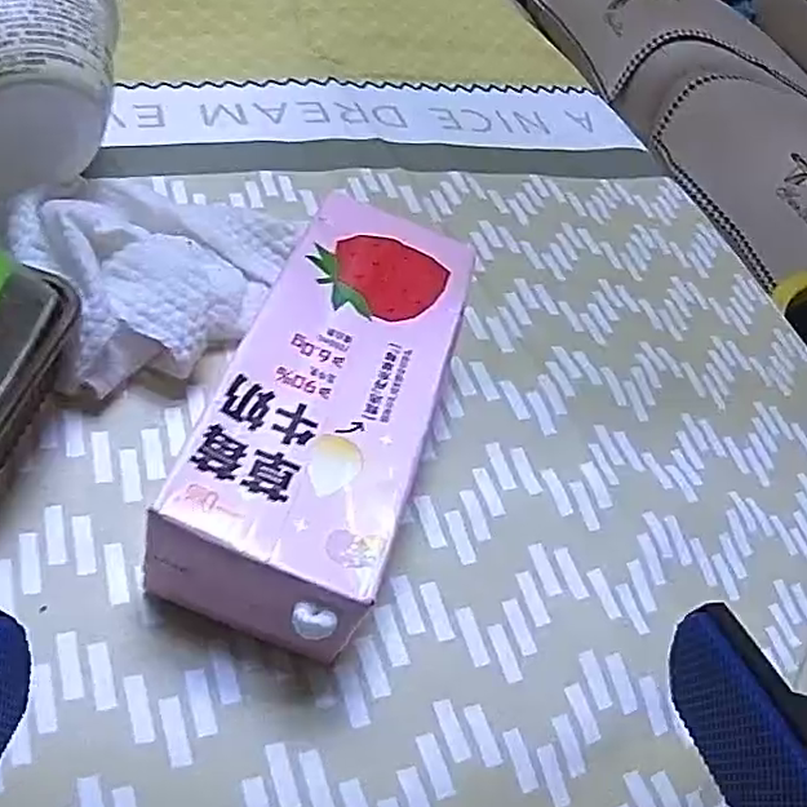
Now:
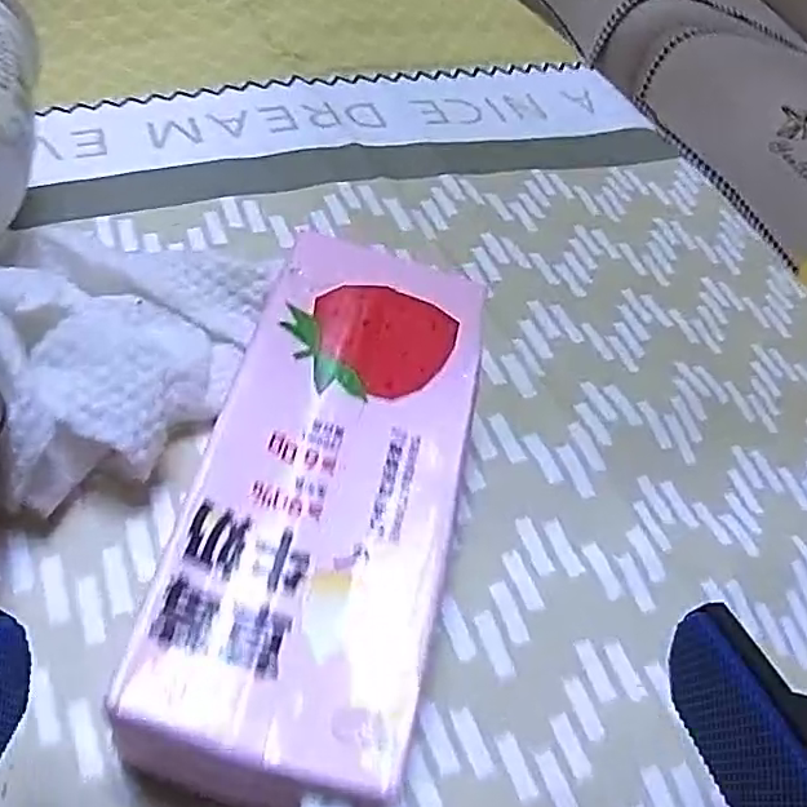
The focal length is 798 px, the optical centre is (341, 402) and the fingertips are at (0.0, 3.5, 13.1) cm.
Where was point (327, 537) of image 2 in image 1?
[333, 411]
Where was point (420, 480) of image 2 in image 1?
[408, 381]
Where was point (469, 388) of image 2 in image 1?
[453, 321]
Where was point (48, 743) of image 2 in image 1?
[84, 574]
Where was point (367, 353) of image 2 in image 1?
[374, 285]
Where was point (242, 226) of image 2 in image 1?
[276, 195]
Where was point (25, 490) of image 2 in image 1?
[86, 372]
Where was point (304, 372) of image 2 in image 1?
[324, 294]
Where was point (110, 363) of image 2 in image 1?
[166, 280]
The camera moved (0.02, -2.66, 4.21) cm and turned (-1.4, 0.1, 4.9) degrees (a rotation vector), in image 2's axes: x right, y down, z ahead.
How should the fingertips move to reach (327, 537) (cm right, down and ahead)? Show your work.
In image 1: (333, 411)
Lens distortion: small
With the camera's turn undone = (333, 411) rotated by (1.4, -0.1, -4.9) degrees = (332, 392)
Parallax in y = 392 − 537 = -145 px
Pixels from centre = 392 − 402 = -10 px
Depth = (focal length × move down − pixels from centre × move ahead) ÷ parallax = (798 × (-2.66) − (-10) × 4.21) ÷ (-145) = (-2122.68 − (-42.1)) ÷ (-145) = -2080.58 ÷ (-145) = 14.3 cm
Right of the camera = (x − centre x) × depth ÷ focal length = (327 − 341) × 14.3 ÷ 798 = -0.3 cm
Down from the camera = (y − centre y) × depth ÷ focal length = (537 − 402) × 14.3 ÷ 798 = 2.4 cm
Offset = (right, down, depth) − fingertips = (-0.3, 2.4, 14.3) − (0.0, 3.5, 13.1) = (-0.3, -1.1, 1.2) cm
Between the fingers? maybe
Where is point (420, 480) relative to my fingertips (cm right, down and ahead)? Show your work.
In image 1: (408, 381)
Lens distortion: small
With the camera's turn undone = (408, 381) rotated by (1.4, -0.1, -4.9) degrees = (404, 356)
Parallax in y = 356 − 480 = -124 px
Pixels from centre = 356 − 402 = -46 px
Depth = (focal length × move down − pixels from centre × move ahead) ÷ parallax = (798 × (-2.66) − (-46) × 4.21) ÷ (-124) = (-2122.68 − (-193.66)) ÷ (-124) = -1929.02 ÷ (-124) = 15.6 cm
Right of the camera = (x − centre x) × depth ÷ focal length = (420 − 341) × 15.6 ÷ 798 = 1.5 cm
Down from the camera = (y − centre y) × depth ÷ focal length = (480 − 402) × 15.6 ÷ 798 = 1.5 cm
Offset = (right, down, depth) − fingertips = (1.5, 1.5, 15.6) − (0.0, 3.5, 13.1) = (1.5, -2.0, 2.5) cm
Between the fingers? no
